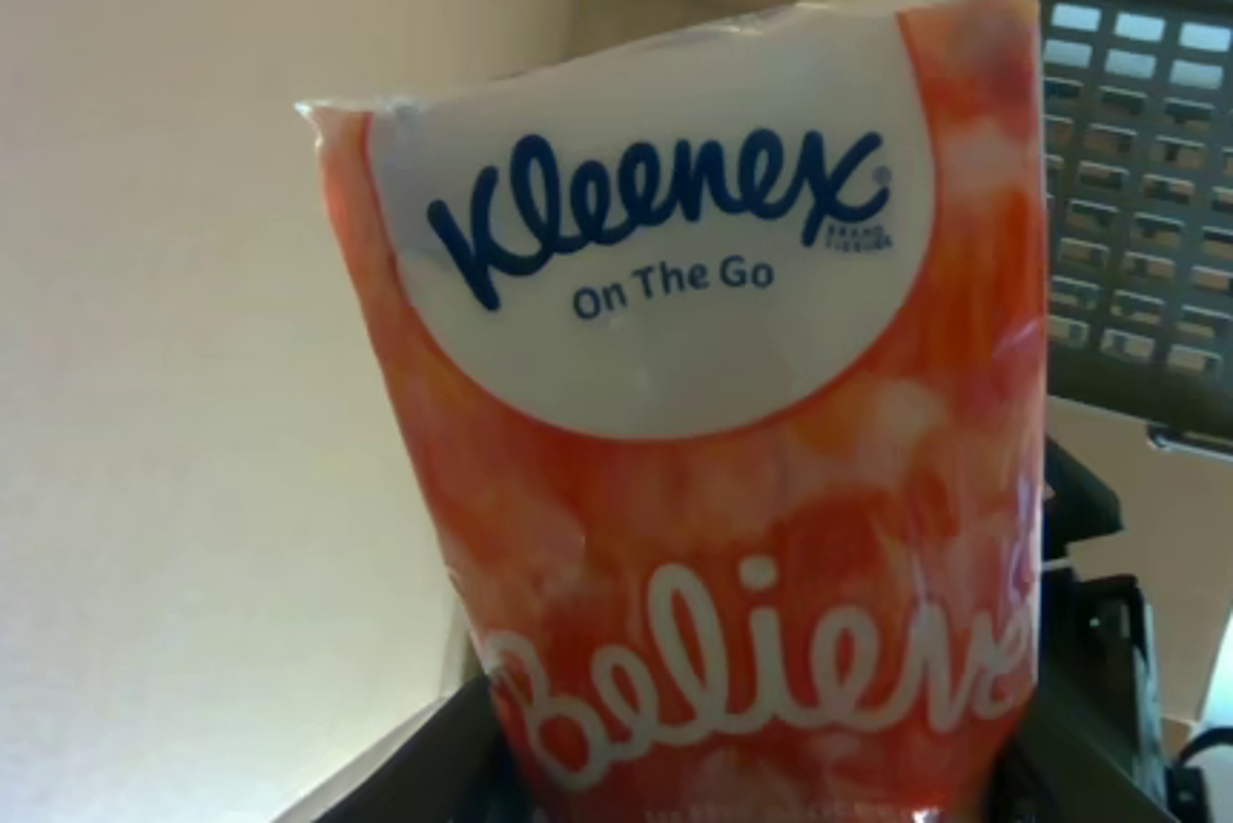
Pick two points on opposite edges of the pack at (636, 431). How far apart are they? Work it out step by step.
Real span ~ 4.8 cm
Endpoints: (409, 449), (1041, 400)
Span in pixels = sqrt((1041 - 409)**2 + (449 - 400)**2) = 634 px
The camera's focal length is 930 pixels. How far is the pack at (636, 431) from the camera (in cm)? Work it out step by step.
Depth = focal length * real span / span in pixels = 930 * 4.8 / 634 = 7.0 cm
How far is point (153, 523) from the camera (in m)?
0.54
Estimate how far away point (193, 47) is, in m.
0.48
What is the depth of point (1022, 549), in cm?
7.2
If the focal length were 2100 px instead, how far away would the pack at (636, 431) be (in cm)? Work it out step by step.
Depth = focal length * real span / span in pixels = 2100 * 4.8 / 634 = 15.9 cm
